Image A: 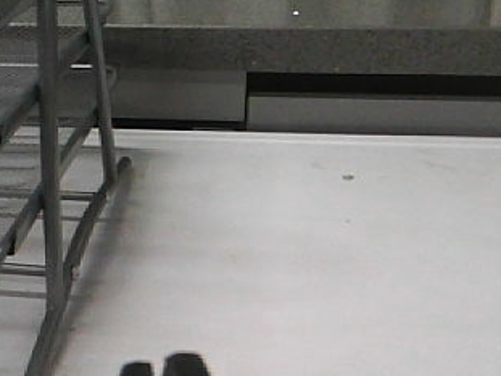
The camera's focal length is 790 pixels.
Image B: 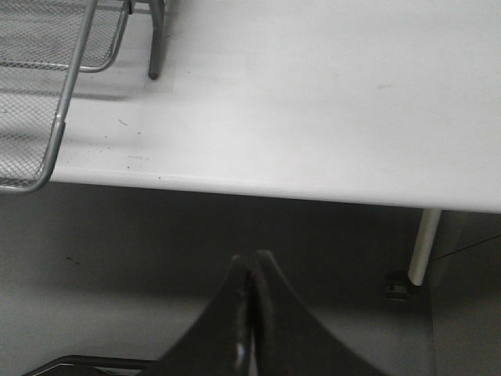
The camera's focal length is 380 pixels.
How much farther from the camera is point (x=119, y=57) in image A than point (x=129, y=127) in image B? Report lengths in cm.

29.5 centimetres

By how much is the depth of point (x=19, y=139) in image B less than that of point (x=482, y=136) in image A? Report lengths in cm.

31.6 centimetres

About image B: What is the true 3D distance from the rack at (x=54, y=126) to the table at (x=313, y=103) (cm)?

Approx. 24.7 centimetres

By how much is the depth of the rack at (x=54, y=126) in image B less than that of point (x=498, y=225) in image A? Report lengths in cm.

30.7 centimetres

